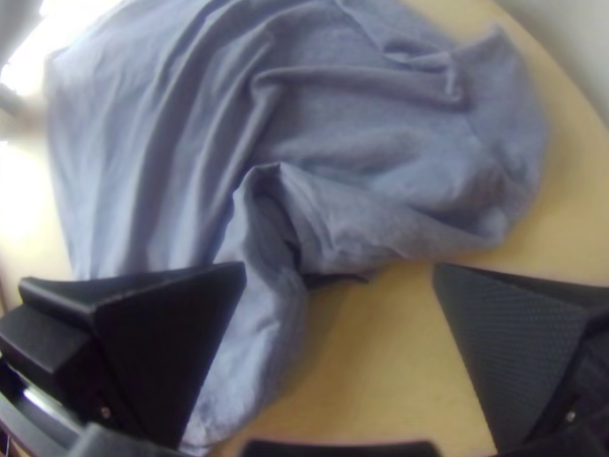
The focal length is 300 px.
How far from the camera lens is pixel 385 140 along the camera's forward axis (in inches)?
8.32

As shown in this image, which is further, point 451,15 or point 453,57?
point 451,15

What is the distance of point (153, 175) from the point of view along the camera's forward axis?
0.241m

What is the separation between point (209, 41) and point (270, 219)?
197mm

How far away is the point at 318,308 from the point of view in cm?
21.5

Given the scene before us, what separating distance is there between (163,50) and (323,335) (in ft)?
1.061

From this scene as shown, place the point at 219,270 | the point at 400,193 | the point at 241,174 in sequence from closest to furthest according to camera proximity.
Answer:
the point at 219,270 < the point at 400,193 < the point at 241,174

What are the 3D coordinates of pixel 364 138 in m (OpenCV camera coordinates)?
(0.045, -0.068, 0.218)

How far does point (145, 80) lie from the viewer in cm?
26.4

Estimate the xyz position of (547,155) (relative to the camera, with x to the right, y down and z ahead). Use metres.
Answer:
(0.224, -0.063, 0.209)

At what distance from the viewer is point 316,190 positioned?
193 millimetres

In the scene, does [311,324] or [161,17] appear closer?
[311,324]

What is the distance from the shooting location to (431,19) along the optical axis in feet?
0.790

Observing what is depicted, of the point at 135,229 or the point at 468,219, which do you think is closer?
the point at 468,219

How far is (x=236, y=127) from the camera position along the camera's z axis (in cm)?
22.7

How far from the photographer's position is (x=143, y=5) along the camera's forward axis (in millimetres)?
291

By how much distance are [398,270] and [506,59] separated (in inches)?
8.48

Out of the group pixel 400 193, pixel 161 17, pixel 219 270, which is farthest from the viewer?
pixel 161 17

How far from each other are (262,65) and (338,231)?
0.535 feet

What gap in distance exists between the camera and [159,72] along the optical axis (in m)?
0.260

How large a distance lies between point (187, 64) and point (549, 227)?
36.6 cm

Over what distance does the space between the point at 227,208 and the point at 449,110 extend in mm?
189

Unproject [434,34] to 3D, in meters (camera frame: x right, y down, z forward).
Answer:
(0.123, -0.187, 0.231)
